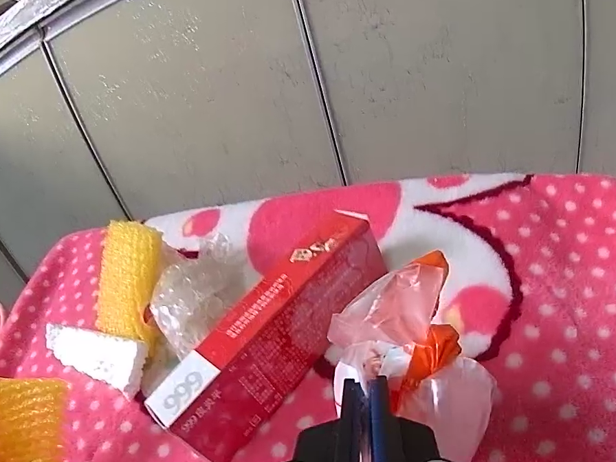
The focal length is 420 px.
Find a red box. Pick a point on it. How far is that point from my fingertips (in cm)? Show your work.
Where the fingertips would meet: at (370, 400), depth: about 12.9 cm
Red box: at (273, 341), depth: about 18.2 cm
Ahead = object depth - fingertip depth = 18.2 - 12.9 = 5.3 cm
Right of the fingertips: about -4.2 cm
Down from the fingertips: about -1.1 cm
Distance = sqrt(ahead^2 + right^2 + down^2) = sqrt(5.3^2 + (-4.2)^2 + (-1.1)^2) = 6.9 cm
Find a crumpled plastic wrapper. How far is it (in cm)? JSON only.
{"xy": [410, 341], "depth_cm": 13.0}
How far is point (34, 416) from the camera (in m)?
0.155
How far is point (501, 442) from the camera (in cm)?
16.0
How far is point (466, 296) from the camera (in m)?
0.207
